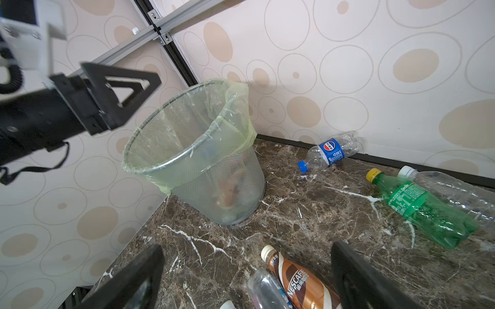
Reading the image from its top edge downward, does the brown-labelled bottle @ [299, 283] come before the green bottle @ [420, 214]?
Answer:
No
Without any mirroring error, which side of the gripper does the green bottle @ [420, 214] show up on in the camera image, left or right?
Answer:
Right
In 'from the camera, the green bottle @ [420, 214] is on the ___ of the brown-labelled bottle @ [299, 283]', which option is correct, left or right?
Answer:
Right
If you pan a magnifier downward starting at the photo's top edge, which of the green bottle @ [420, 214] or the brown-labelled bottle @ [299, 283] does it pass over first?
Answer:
The green bottle
